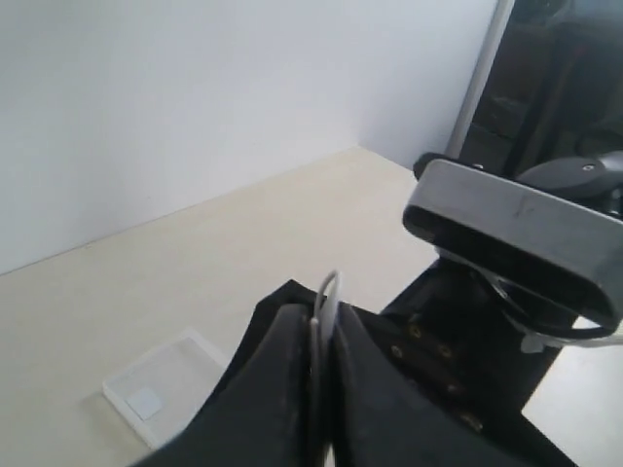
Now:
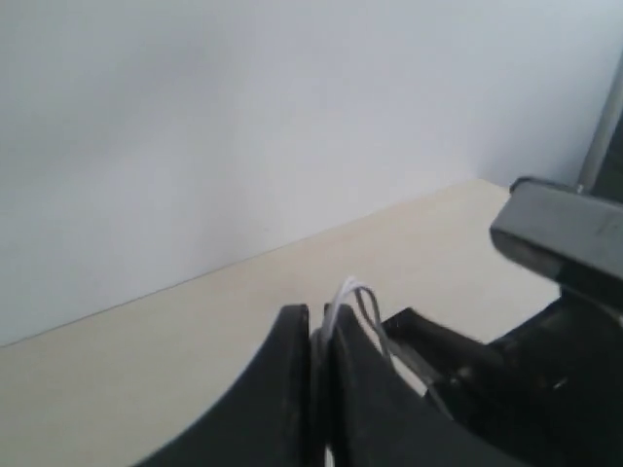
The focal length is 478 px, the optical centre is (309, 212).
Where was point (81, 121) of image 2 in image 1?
out of view
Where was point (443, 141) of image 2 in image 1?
[327, 110]
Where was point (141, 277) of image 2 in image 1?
[6, 251]
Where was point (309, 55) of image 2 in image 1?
[188, 15]
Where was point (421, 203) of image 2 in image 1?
[308, 171]
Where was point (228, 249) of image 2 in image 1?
[107, 219]
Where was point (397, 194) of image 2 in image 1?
[285, 161]
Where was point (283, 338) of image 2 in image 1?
on the gripper
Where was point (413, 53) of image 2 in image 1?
[296, 20]
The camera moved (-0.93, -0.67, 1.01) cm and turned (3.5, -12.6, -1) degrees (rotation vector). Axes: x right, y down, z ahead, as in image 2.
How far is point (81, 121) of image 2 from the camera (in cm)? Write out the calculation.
Match in image 1: out of view, so can't triangulate
Estimated depth ≈ 49.7 cm
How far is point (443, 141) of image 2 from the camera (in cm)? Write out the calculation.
Match in image 1: (327, 110)
Lens distortion: small
Corrected for the turn = (327, 110) rotated by (-3.5, 12.6, 1) degrees = (436, 139)
Disparity in x = 436 - 443 = -7 px, too small to triangulate
Estimated depth ≈ 89.3 cm
